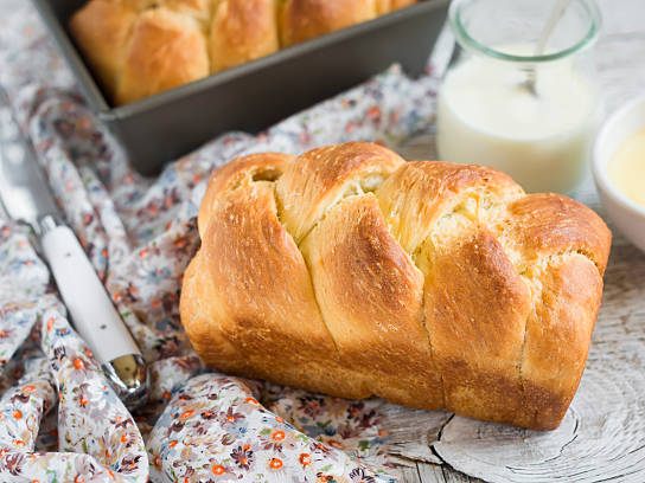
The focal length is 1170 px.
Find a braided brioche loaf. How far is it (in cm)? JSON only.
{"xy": [397, 282], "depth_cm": 54.9}
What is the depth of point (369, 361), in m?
0.580
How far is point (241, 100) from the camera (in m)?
0.716
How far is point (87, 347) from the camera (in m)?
0.612
